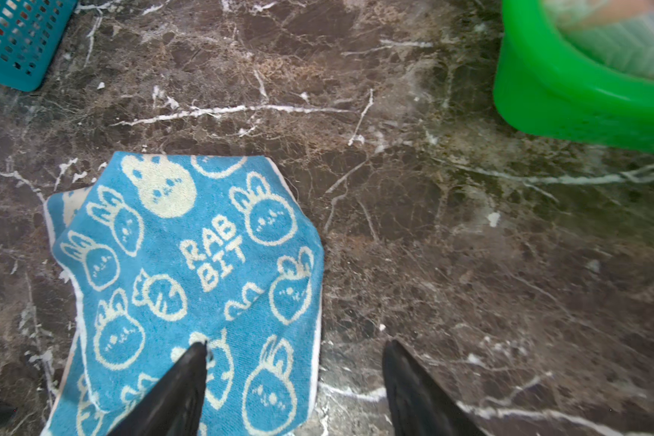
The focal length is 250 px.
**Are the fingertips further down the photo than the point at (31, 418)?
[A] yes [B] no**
B

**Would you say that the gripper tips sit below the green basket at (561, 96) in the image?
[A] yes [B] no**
A

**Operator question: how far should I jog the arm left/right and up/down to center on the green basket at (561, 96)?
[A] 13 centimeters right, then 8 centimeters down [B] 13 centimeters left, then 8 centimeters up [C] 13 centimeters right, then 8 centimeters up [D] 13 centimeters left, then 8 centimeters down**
C

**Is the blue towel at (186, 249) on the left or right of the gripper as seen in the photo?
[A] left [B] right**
A

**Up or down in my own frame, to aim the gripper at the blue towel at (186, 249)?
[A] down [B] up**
A

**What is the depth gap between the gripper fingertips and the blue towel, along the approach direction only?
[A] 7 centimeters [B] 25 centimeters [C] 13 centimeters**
C

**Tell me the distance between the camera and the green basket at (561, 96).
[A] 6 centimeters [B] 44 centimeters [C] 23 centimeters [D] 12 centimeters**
D

